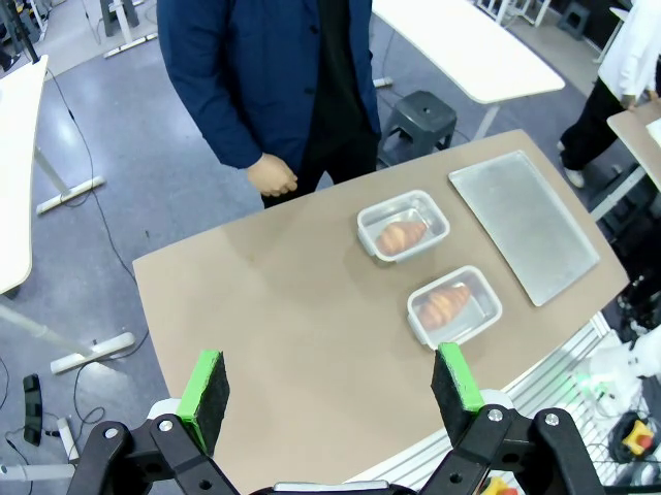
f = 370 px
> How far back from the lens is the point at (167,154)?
The point at (167,154) lies at roughly 201 cm from the camera.
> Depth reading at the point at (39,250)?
The point at (39,250) appears at a camera distance of 168 cm.
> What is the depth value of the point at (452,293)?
Seen from the camera, the point at (452,293) lies at a depth of 77 cm.
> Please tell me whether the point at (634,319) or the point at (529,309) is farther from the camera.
Looking at the point at (634,319) and the point at (529,309), the one further back is the point at (634,319).
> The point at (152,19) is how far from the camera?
The scene depth at the point at (152,19) is 281 cm.
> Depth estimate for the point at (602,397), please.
The range from the camera to the point at (602,397) is 78 cm.
